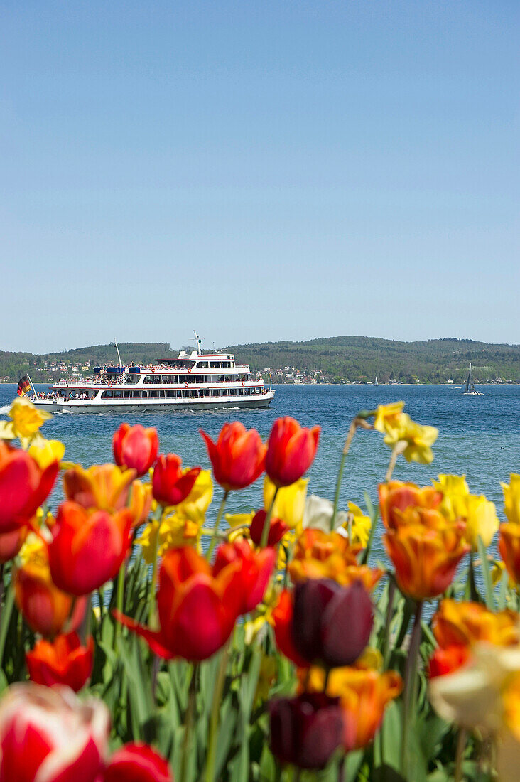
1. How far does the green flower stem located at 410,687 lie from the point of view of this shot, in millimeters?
837
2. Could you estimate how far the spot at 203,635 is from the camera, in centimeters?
81.9
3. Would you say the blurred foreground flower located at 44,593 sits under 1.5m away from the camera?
yes
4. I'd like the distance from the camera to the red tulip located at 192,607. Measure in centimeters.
81.9
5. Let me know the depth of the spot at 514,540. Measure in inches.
33.0
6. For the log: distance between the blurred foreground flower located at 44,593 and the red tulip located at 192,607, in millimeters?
113
